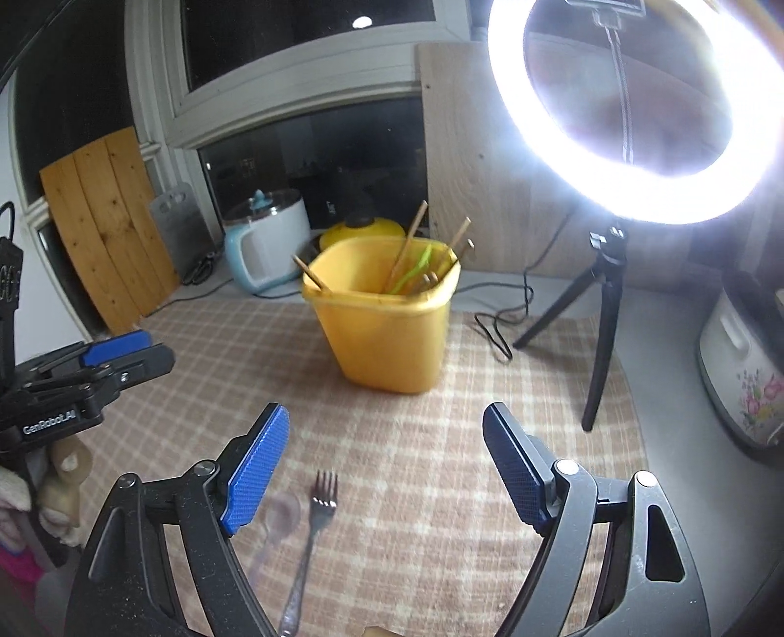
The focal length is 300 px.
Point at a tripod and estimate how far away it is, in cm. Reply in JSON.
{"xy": [608, 266], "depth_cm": 22.1}
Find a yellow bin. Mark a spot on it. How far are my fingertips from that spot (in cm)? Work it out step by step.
Where the fingertips would meet: at (389, 408), depth: about 12.9 cm
Yellow bin: at (387, 341), depth: about 28.0 cm
Ahead = object depth - fingertip depth = 28.0 - 12.9 = 15.1 cm
Right of the fingertips: about -0.1 cm
Down from the fingertips: about -2.1 cm
Total distance = sqrt(ahead^2 + right^2 + down^2) = sqrt(15.1^2 + (-0.1)^2 + (-2.1)^2) = 15.2 cm
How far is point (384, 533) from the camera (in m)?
0.22
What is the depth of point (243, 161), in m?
0.61
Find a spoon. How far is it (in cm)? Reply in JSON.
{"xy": [281, 516], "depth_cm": 24.0}
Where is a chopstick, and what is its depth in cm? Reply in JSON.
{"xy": [311, 275], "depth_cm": 28.3}
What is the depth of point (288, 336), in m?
0.44
